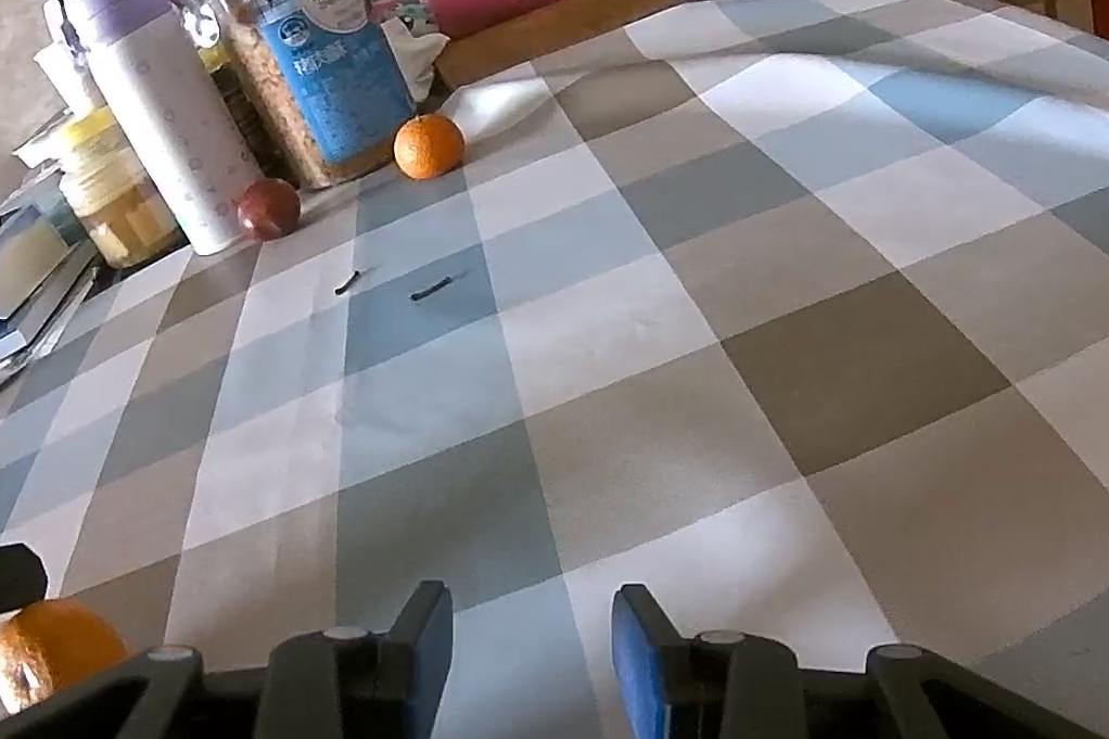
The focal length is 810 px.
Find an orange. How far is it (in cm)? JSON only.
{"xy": [431, 143], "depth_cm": 42.0}
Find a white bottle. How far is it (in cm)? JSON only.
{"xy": [147, 69], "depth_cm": 41.1}
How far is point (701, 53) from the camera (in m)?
0.431
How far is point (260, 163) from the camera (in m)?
0.493
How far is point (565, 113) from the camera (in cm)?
43.5
